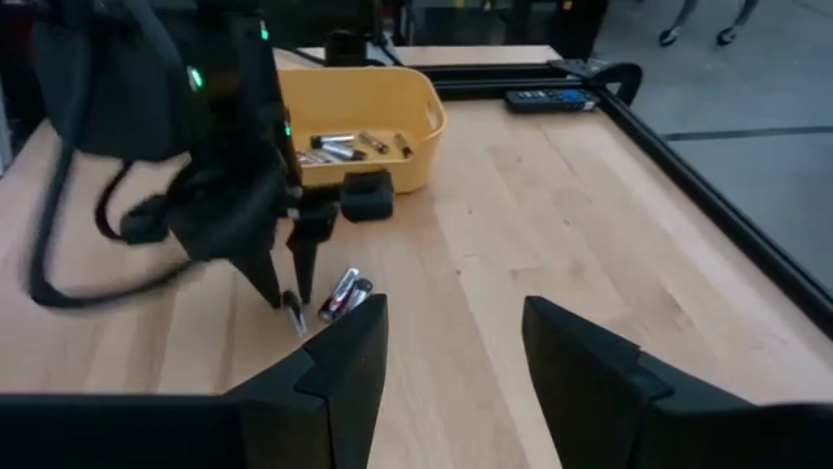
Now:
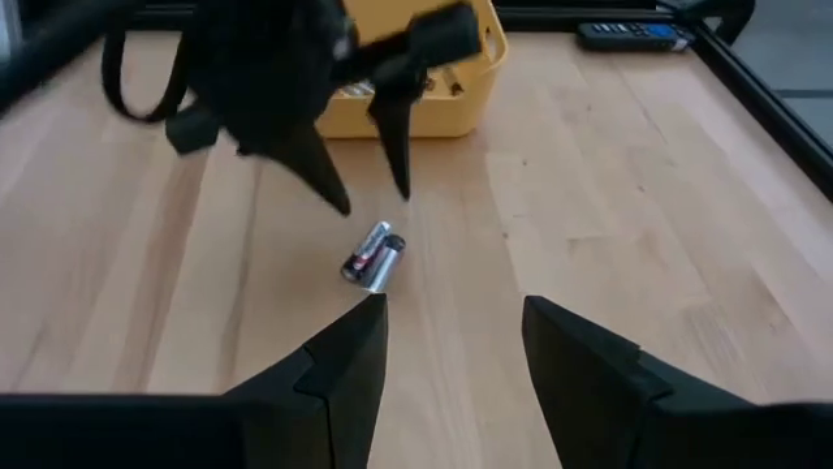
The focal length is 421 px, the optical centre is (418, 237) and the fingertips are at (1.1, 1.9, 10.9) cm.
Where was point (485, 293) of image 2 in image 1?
[444, 322]
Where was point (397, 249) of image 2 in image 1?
[366, 291]
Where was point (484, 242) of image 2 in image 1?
[440, 279]
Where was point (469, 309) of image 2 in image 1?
[432, 337]
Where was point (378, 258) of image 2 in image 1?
[350, 300]
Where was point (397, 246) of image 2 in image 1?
[366, 288]
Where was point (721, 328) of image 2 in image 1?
[638, 332]
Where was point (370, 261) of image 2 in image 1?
[343, 302]
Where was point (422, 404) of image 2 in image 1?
[398, 421]
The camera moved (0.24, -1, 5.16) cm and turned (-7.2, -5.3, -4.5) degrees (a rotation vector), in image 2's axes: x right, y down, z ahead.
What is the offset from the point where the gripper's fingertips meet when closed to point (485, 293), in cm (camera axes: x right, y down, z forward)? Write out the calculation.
Match in image 1: (444, 322)
Lens distortion: small
Corrected for the turn = (444, 322) rotated by (7.2, 5.3, 4.5) degrees = (478, 272)
Parallax in y = 272 − 293 = -21 px
Pixels from centre = 272 − 237 = 35 px
Depth = (focal length × move down − pixels from centre × move ahead) ÷ parallax = (421 × (-1) − 35 × 5.16) ÷ (-21) = (-421 − 180.6) ÷ (-21) = -601.6 ÷ (-21) = 28.6 cm
Right of the camera = (x − centre x) × depth ÷ focal length = (485 − 418) × 28.6 ÷ 421 = 4.6 cm
Down from the camera = (y − centre y) × depth ÷ focal length = (293 − 237) × 28.6 ÷ 421 = 3.8 cm
From the fingertips = (right, down, depth) − fingertips = (4.6, 3.8, 28.6) − (1.1, 1.9, 10.9) = (3.5, 1.9, 17.7) cm
Between the fingers? no
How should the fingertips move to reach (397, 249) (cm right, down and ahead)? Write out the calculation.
Match in image 1: (366, 291)
Lens distortion: small
Corrected for the turn = (366, 291) rotated by (7.2, 5.3, 4.5) degrees = (404, 235)
Parallax in y = 235 − 249 = -14 px
Pixels from centre = 235 − 237 = -2 px
Depth = (focal length × move down − pixels from centre × move ahead) ÷ parallax = (421 × (-1) − (-2) × 5.16) ÷ (-14) = (-421 − (-10.32)) ÷ (-14) = -410.68 ÷ (-14) = 29.3 cm
Right of the camera = (x − centre x) × depth ÷ focal length = (397 − 418) × 29.3 ÷ 421 = -1.5 cm
Down from the camera = (y − centre y) × depth ÷ focal length = (249 − 237) × 29.3 ÷ 421 = 0.8 cm
From the fingertips = (right, down, depth) − fingertips = (-1.5, 0.8, 29.3) − (1.1, 1.9, 10.9) = (-2.6, -1.1, 18.4) cm
Between the fingers? no
